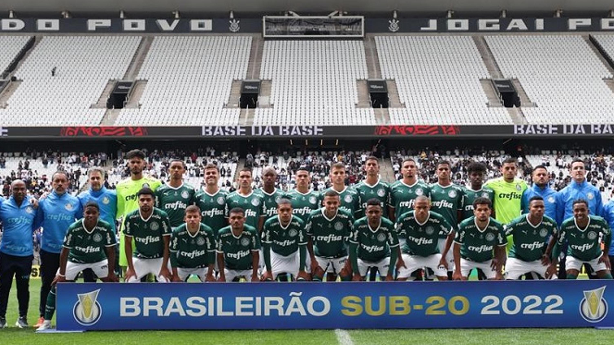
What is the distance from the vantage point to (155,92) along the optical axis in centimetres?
4153

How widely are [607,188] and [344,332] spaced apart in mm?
28459

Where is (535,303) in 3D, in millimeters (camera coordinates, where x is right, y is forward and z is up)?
(2571, 8871, -1474)

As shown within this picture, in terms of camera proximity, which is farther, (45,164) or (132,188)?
(45,164)

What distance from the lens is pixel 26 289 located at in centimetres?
1001

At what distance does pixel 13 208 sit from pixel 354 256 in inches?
167

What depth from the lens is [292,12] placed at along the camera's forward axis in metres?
45.2

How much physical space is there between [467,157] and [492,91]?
513 centimetres

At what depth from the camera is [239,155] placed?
39.6 metres

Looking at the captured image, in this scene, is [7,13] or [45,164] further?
[7,13]

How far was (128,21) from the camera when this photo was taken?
152 ft

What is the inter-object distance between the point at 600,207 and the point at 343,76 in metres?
33.2

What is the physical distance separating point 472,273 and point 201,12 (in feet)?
107

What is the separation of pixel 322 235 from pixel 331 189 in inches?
24.0

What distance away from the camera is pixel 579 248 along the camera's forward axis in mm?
9698

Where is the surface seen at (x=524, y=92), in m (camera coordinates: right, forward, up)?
(11.38, 41.10, 4.20)

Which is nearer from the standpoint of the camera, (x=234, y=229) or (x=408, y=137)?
(x=234, y=229)

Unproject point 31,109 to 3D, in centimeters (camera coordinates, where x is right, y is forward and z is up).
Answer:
(-1377, 3987, 315)

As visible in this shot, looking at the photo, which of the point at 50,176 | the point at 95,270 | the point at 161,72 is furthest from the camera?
the point at 161,72

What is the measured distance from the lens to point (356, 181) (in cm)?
3409

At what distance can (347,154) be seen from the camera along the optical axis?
3896 cm

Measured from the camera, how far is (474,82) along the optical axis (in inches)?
1663

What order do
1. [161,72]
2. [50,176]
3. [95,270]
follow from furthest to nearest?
[161,72], [50,176], [95,270]
